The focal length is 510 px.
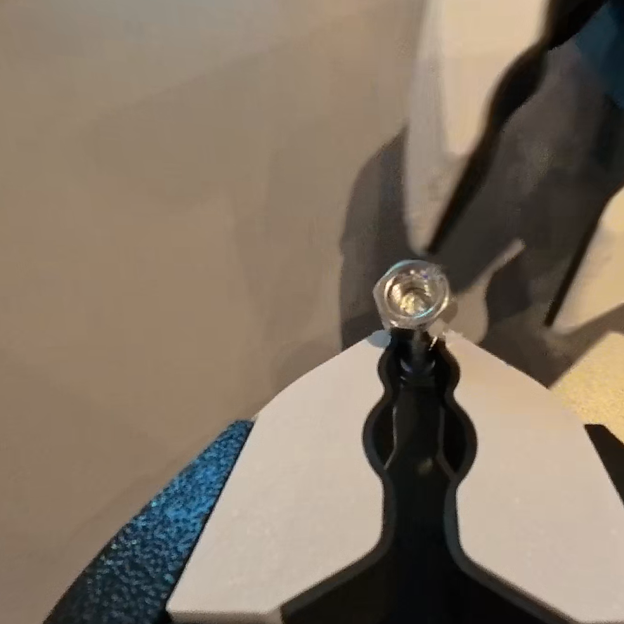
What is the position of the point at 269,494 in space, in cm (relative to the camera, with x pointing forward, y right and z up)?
(8.0, -0.6, -2.9)

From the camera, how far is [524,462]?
7.8 cm

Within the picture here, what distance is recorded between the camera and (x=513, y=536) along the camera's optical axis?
0.065 m

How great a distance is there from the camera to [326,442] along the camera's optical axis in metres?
0.089

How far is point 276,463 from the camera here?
0.086 metres

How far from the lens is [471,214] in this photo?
17.0 centimetres

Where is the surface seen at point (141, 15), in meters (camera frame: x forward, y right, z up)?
(0.239, -0.062, 0.114)

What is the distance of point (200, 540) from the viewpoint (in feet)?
0.243

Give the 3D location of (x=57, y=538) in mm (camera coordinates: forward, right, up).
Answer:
(149, -66, -63)

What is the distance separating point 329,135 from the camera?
196mm

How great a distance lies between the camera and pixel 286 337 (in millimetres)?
163

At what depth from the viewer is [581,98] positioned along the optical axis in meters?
0.183
